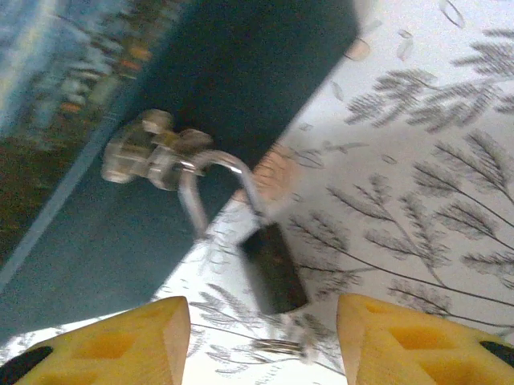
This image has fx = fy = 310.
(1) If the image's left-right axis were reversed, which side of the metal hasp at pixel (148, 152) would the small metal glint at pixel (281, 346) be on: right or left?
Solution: left
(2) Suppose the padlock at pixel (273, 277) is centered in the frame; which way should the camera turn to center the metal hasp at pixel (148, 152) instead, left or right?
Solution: left
